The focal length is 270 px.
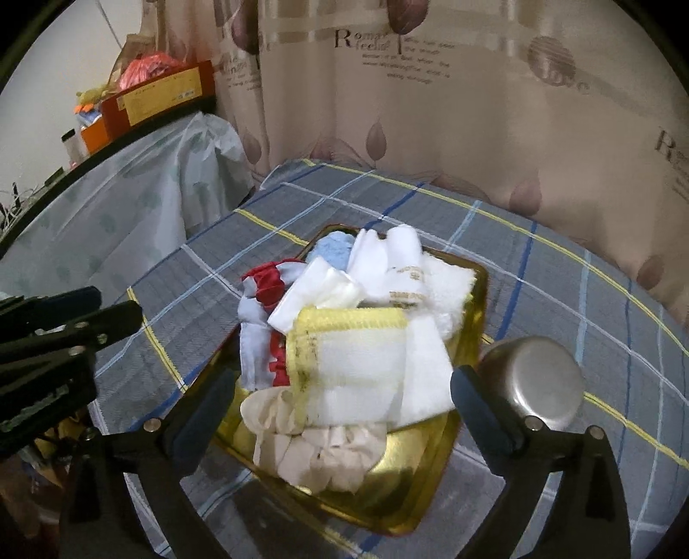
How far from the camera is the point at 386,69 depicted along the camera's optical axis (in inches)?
12.49

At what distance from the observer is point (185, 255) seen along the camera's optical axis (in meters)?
0.34

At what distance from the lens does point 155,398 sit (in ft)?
0.64

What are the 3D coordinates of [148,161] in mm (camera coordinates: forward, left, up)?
(516, 535, 357)

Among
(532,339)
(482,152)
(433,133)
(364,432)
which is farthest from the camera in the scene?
(433,133)

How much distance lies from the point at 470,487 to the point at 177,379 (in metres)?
0.27

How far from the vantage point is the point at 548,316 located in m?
0.24

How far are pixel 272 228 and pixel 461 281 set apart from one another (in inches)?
10.55

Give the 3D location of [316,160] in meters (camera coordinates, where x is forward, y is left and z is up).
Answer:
(0.535, 0.059, 0.290)

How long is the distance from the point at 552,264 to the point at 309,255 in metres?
0.33

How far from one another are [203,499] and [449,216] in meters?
0.45

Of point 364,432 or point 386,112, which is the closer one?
point 364,432

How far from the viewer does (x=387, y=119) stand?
39.5cm

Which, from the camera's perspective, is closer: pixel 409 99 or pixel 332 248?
pixel 332 248

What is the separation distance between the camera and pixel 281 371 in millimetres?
184

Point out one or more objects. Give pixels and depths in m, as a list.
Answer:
- light blue cloth (334, 252): 0.255 m
- gold tin tray (396, 490): 0.148 m
- steel bowl (534, 383): 0.155 m

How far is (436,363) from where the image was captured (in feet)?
0.53

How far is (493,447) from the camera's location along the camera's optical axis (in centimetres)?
6.5
